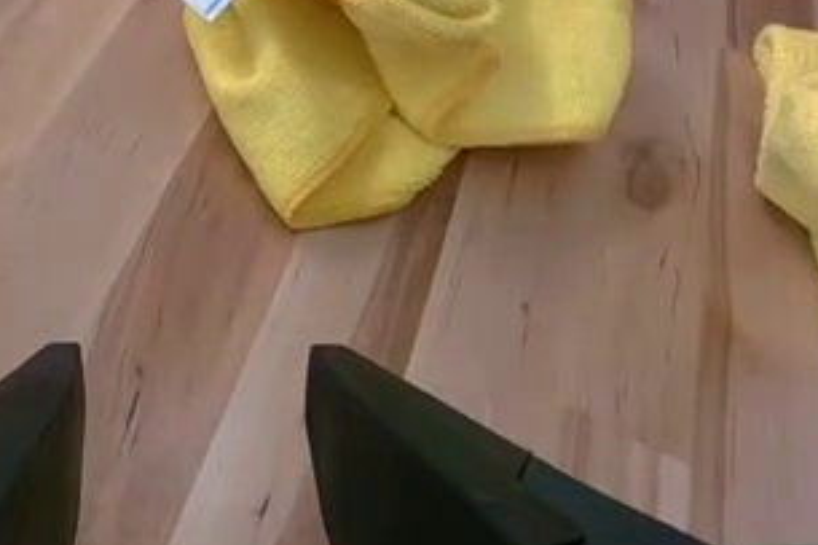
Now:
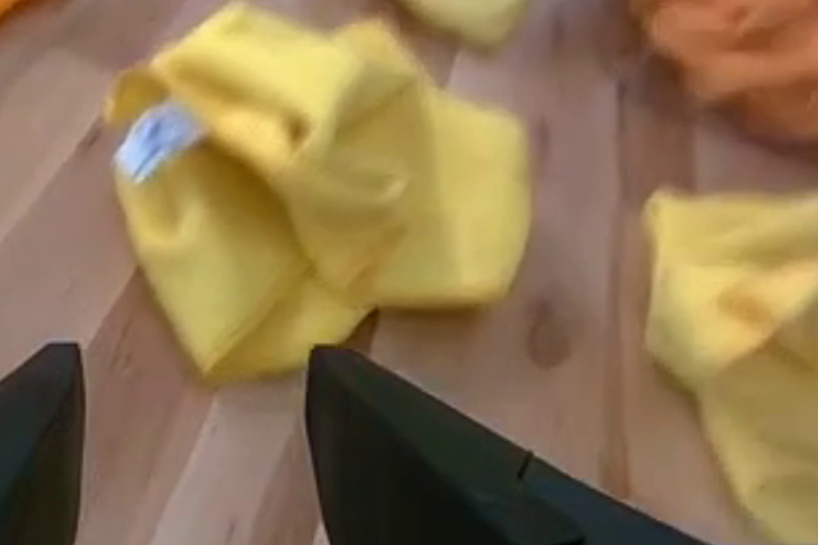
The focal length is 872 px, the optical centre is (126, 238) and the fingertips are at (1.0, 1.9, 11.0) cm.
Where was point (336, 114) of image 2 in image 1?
out of view
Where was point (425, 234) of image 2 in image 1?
[516, 70]
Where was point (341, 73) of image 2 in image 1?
out of view
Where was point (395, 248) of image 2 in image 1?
[485, 84]
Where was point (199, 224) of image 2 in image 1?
[275, 63]
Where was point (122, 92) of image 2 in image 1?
out of view
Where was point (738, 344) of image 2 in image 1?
out of view
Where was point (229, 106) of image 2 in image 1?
out of view
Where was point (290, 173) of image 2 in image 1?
[374, 2]
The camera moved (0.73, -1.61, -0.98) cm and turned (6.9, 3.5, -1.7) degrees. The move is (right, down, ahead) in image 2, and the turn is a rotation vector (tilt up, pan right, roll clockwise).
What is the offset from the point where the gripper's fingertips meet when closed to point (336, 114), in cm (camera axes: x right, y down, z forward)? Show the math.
Same point in image 1: out of view, so can't triangulate
Depth ≈ 28.8 cm
Right of the camera = (x - centre x) * depth / focal length = (336 - 126) * 28.8 / 872 = 6.9 cm
Down from the camera = (y - centre y) * depth / focal length = (114 - 238) * 28.8 / 872 = -4.1 cm
Offset = (right, down, depth) - fingertips = (6.9, -4.1, 28.8) - (1.0, 1.9, 11.0) = (5.9, -6.0, 17.8) cm
Would closing now pinch that exact spot? no
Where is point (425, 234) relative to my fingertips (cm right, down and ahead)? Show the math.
Same point in image 1: (516, 70)
Lens distortion: small
Without the rotation = (516, 70) rotated by (-6.9, -3.5, 1.7) degrees = (452, 190)
Shift in y = 190 - 234 = -44 px
Pixels from centre = 190 - 238 = -48 px
Depth = (focal length * move down - pixels from centre * move ahead) / shift = (872 * (-1.61) - (-48) * (-0.98)) / (-44) = (-1403.92 - 47.04) / (-44) = -1450.96 / (-44) = 33.0 cm
Right of the camera = (x - centre x) * depth / focal length = (425 - 126) * 33.0 / 872 = 11.3 cm
Down from the camera = (y - centre y) * depth / focal length = (234 - 238) * 33.0 / 872 = -0.2 cm
Offset = (right, down, depth) - fingertips = (11.3, -0.2, 33.0) - (1.0, 1.9, 11.0) = (10.3, -2.1, 22.0) cm
Would closing now pinch that exact spot? no
